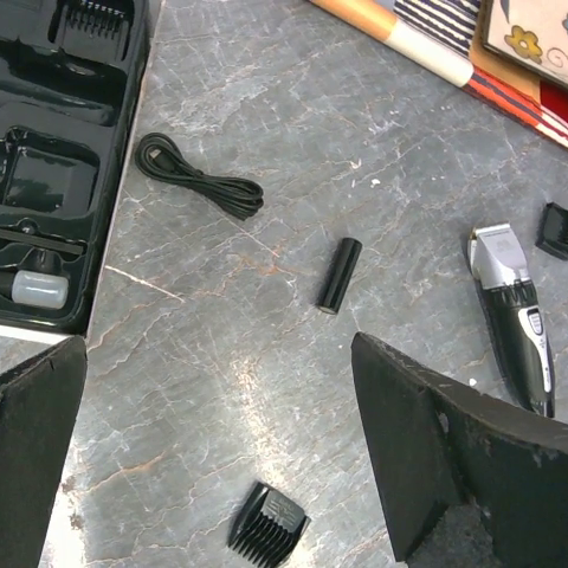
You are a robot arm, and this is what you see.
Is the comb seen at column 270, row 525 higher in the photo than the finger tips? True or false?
False.

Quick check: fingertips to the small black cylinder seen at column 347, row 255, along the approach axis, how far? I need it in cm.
18.9 cm.

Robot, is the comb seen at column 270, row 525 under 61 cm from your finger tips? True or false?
True.

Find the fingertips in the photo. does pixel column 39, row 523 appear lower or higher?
Lower.

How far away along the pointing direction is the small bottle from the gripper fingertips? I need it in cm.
10.1 cm.

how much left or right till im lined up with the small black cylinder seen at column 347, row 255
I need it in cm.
10.7 cm to the right.

